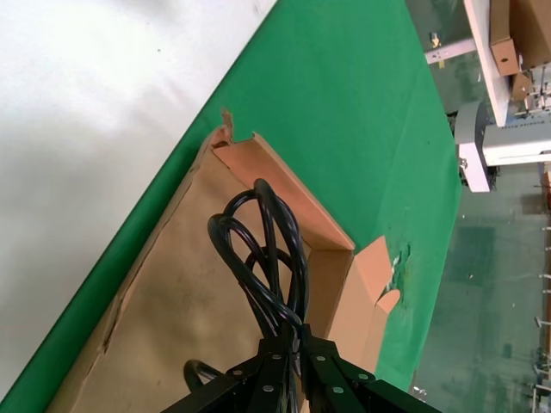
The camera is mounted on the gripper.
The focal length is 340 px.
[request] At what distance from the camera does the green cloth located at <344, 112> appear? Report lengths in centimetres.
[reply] Looks like 44.1 cm.
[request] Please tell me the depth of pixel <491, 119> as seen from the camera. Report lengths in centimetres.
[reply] It's about 272.4 cm away.
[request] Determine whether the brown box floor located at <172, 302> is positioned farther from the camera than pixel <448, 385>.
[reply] nope
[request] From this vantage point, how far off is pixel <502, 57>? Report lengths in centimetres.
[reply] About 101.0 cm from the camera.
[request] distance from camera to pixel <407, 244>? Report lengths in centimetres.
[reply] Roughly 58.3 cm.
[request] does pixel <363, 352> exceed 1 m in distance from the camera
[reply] nope
